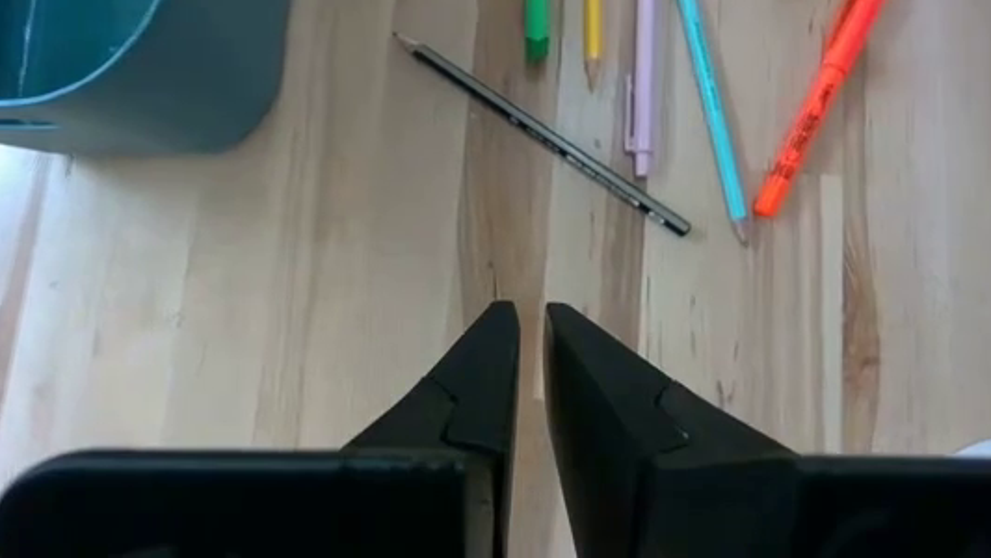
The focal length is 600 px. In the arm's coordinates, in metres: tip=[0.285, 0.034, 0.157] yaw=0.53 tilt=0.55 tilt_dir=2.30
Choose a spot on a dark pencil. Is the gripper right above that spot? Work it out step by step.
Dark pencil: at (547, 140)
Spot straight below the gripper: (553, 340)
Offset right in the picture ≈ 0.000 m
Offset up in the picture ≈ 0.094 m
Picture right, in the arm's axes = (cos(yaw), sin(yaw)) = (cos(0.53), sin(0.53)) = (0.863, 0.506)
Picture up, in the arm's axes = (-sin(yaw), cos(yaw)) = (-0.506, 0.863)
Move = offset right × picture right + offset up × picture up = 0.000 × (0.863, 0.506) + 0.094 × (-0.506, 0.863) = (-0.048, 0.081) m
Target = tip + move = (0.285, 0.034) + (-0.048, 0.081) = (0.237, 0.115) m
Distance to move = √((-0.048)² + 0.081²) = 0.094 m
Lined up (within 0.02 m)? 0.094 ≥ 0.02, so no
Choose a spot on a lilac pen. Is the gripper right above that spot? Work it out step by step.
Lilac pen: at (646, 39)
Spot straight below the gripper: (553, 340)
Offset right in the picture ≈ 0.048 m
Offset up in the picture ≈ 0.143 m
Picture right, in the arm's axes = (cos(yaw), sin(yaw)) = (cos(0.53), sin(0.53)) = (0.863, 0.506)
Picture up, in the arm's axes = (-sin(yaw), cos(yaw)) = (-0.506, 0.863)
Move = offset right × picture right + offset up × picture up = 0.048 × (0.863, 0.506) + 0.143 × (-0.506, 0.863) = (-0.031, 0.148) m
Target = tip + move = (0.285, 0.034) + (-0.031, 0.148) = (0.254, 0.182) m
Distance to move = √((-0.031)² + 0.148²) = 0.151 m
Lined up (within 0.02 m)? 0.151 ≥ 0.02, so no
